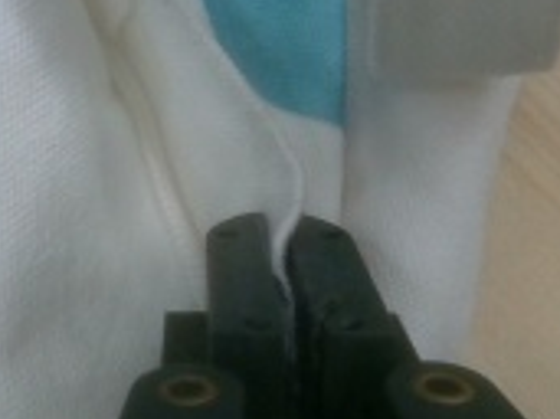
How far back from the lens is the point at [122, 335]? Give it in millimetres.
100 millimetres

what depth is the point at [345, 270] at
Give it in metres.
0.089 metres

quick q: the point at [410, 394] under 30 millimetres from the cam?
no

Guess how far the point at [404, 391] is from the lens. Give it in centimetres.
7.1 centimetres

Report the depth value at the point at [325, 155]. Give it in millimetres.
111 millimetres

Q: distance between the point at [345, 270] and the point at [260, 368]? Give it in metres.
0.019 metres

